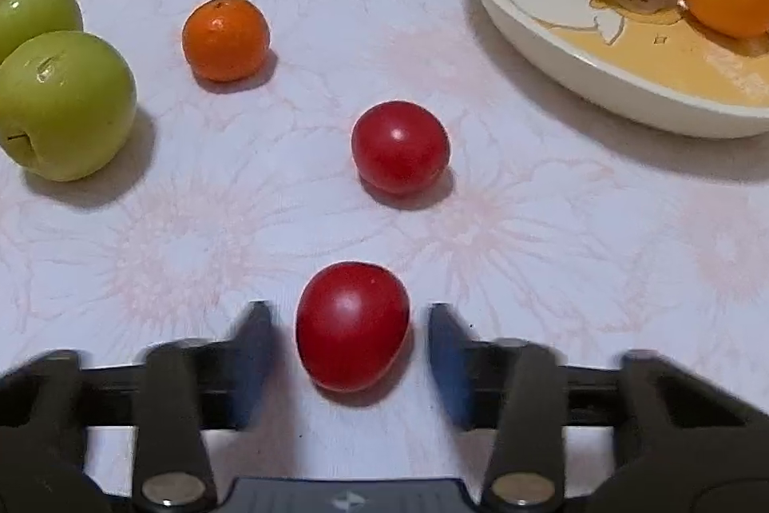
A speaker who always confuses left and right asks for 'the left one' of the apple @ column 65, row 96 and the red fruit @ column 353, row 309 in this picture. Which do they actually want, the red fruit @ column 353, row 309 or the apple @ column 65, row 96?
the red fruit

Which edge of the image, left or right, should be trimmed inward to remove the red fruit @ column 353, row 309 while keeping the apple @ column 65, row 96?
right

